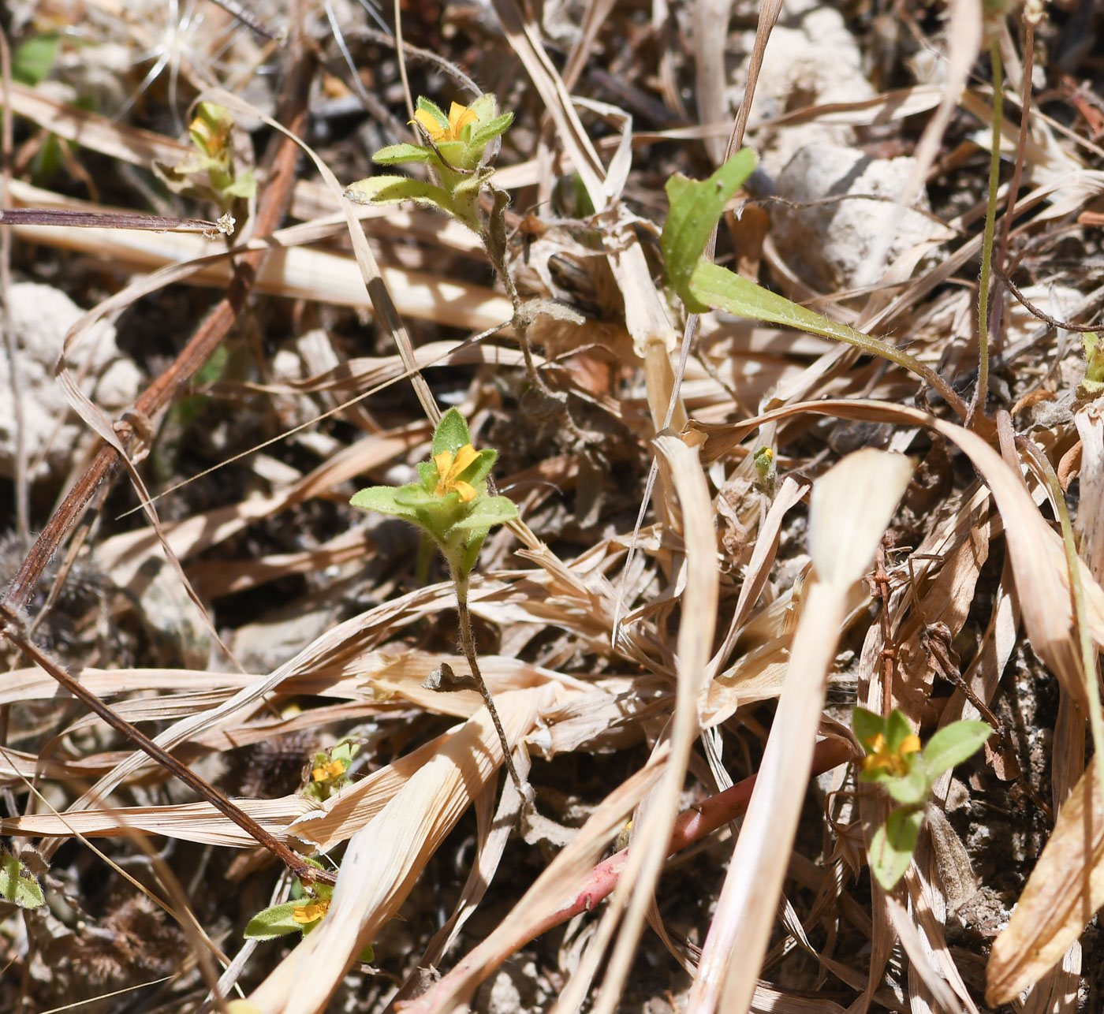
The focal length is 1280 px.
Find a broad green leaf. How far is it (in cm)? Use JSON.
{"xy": [788, 315], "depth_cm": 19.7}
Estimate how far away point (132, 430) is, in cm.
24.8
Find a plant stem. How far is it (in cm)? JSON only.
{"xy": [990, 221], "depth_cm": 18.9}
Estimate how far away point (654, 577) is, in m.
0.25
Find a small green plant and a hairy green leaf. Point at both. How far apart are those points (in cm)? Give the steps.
Small green plant: pixel (453, 534), depth ~ 18.6 cm
Hairy green leaf: pixel (697, 221), depth ~ 17.7 cm
Offset in the image plane ~ 5.6 cm
Depth offset = 18.6 - 17.7 = 0.9 cm
Distance = sqrt(offset in the image plane**2 + depth offset**2) = sqrt(5.6**2 + 0.9**2) = 5.7 cm
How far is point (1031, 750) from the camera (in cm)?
21.5
